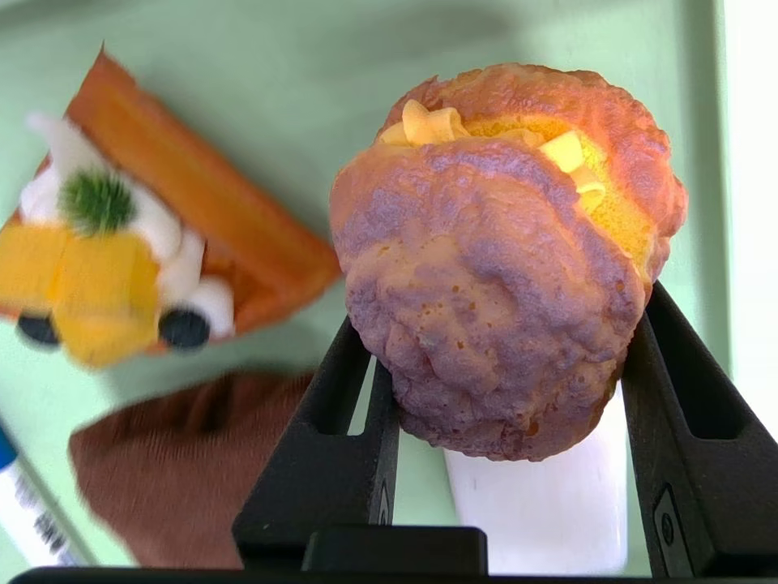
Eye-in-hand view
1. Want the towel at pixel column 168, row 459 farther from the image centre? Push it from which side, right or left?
right
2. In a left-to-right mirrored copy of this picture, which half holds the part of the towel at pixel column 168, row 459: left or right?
right
